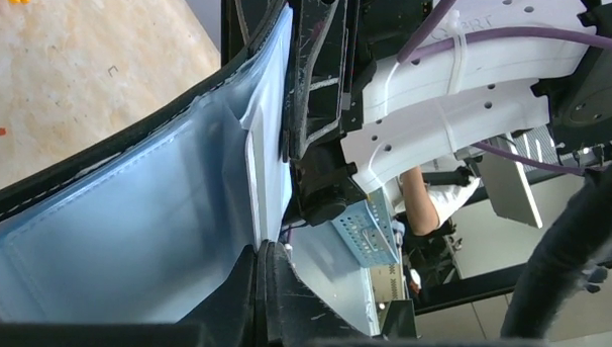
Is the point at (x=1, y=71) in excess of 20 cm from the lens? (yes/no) yes
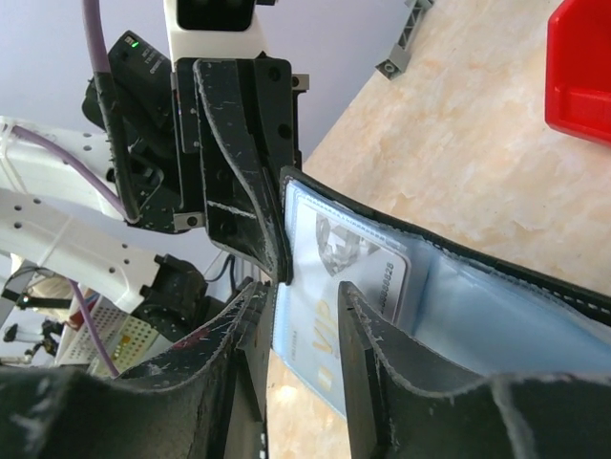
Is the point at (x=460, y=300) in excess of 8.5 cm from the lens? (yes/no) yes
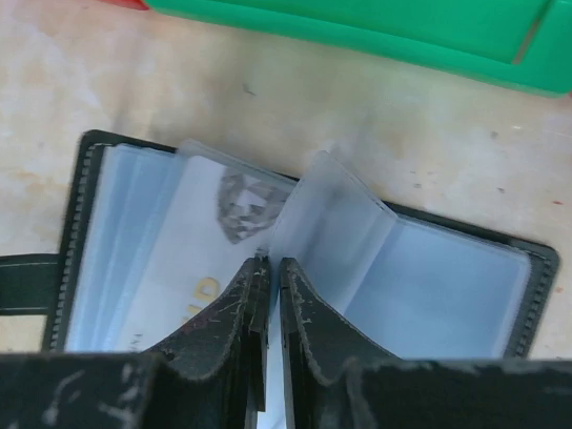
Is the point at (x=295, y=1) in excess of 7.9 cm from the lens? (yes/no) yes
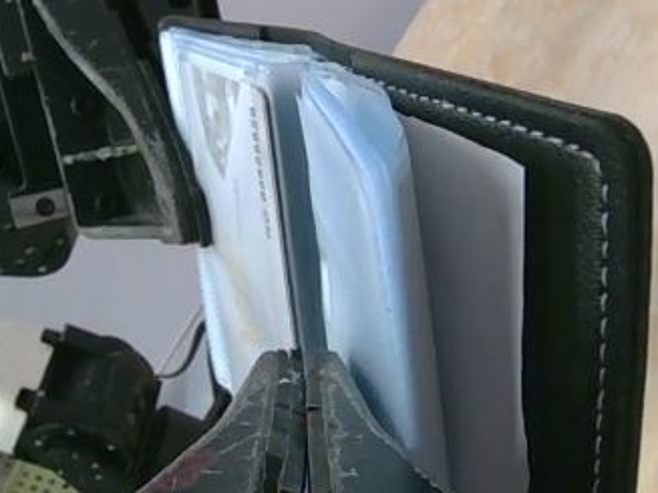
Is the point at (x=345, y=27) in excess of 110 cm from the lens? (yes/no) no
